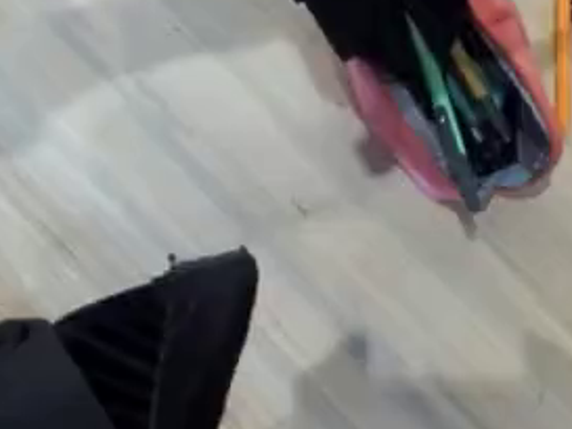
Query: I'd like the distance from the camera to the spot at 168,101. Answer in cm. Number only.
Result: 54.0
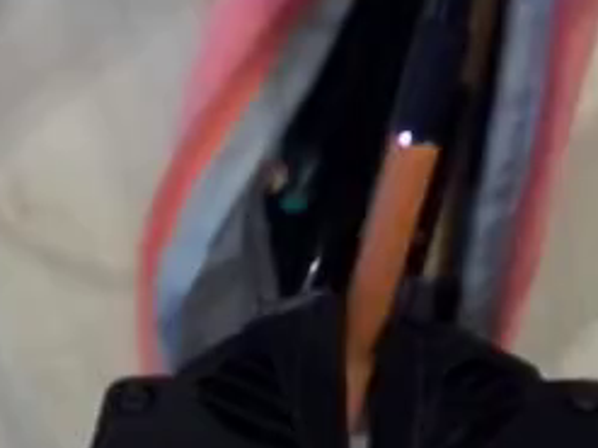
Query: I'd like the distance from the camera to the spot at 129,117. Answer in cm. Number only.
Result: 28.2
